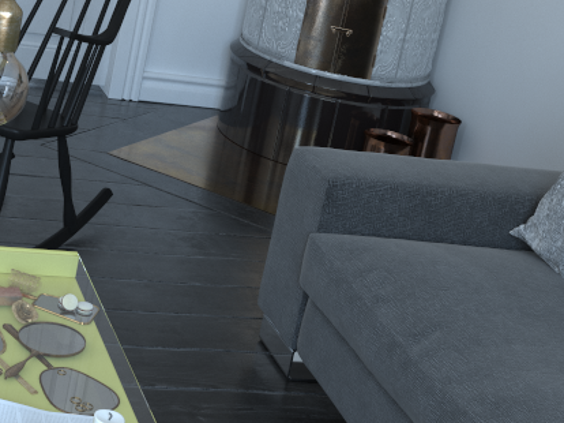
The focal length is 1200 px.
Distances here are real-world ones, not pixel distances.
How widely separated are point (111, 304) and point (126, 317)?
0.07 m

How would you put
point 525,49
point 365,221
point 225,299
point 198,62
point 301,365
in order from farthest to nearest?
point 198,62 → point 525,49 → point 225,299 → point 301,365 → point 365,221

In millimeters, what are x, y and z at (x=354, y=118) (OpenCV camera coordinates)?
(252, -323, 4218)

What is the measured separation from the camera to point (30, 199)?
135 inches

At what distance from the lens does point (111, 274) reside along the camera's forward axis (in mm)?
3075

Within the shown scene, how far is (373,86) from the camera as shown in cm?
422

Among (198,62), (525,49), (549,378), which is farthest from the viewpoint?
(198,62)

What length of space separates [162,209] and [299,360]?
89 centimetres

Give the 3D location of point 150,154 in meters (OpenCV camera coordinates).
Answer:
(-0.44, -0.19, 4.05)

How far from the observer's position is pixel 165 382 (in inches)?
104

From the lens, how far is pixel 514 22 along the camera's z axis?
4.05 metres

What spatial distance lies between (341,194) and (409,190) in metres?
0.16

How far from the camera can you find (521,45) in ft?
13.2

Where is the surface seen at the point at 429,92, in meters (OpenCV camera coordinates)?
(0.53, -0.43, 4.41)

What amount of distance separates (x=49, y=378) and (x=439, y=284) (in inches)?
350

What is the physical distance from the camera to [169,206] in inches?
143

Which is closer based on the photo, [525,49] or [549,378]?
[549,378]

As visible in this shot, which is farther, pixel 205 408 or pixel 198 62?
pixel 198 62

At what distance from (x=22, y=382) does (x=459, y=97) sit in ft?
23.9

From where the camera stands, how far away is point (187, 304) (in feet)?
9.91

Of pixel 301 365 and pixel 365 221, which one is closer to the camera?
pixel 365 221

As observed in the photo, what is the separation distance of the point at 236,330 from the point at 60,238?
0.55 m

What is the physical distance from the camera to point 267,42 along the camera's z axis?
14.0 ft
